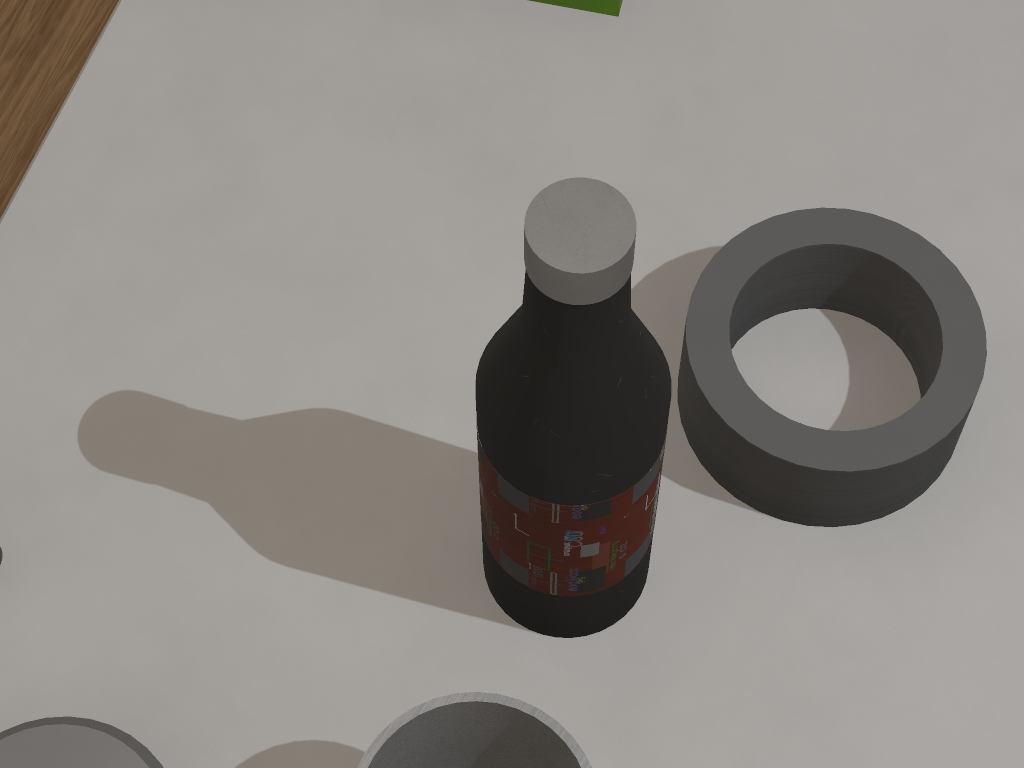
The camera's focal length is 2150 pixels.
Where along the depth axis is the bottle at (571, 422), counting from the camera?
628 millimetres
How much distance lies between the bottle at (571, 422) and the surface at (534, 476), point to point?
30 millimetres
Give the 3D distance separating the surface at (502, 607) and the surface at (109, 750).
148 millimetres
